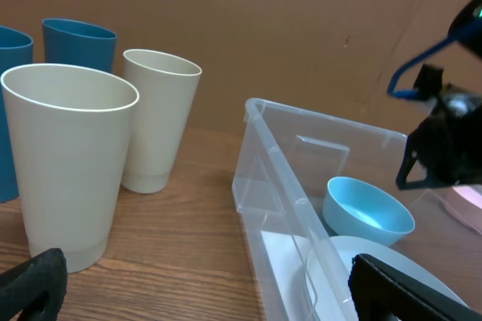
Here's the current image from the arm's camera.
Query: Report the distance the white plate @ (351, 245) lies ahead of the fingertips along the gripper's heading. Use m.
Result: 0.186 meters more.
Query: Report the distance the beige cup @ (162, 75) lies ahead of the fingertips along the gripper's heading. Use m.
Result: 0.230 meters more.
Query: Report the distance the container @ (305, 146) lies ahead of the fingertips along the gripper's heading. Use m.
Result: 0.333 meters more.
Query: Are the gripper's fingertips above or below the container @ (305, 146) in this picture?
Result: The gripper's fingertips appear below the container @ (305, 146) in the picture.
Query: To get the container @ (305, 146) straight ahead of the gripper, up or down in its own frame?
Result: For pointing at the container @ (305, 146), the required vertical shift in gripper coordinates is down.
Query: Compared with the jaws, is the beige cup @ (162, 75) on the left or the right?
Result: Going by the photo, left.
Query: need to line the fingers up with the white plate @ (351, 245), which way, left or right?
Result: For the white plate @ (351, 245), it's right.
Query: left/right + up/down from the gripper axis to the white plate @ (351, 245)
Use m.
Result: It's 0.162 meters to the right and 0.162 meters down.
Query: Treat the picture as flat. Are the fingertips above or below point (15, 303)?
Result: The fingertips appear above point (15, 303) in the picture.
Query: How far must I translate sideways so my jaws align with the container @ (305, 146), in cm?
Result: Just about 14.3 centimeters to the right.
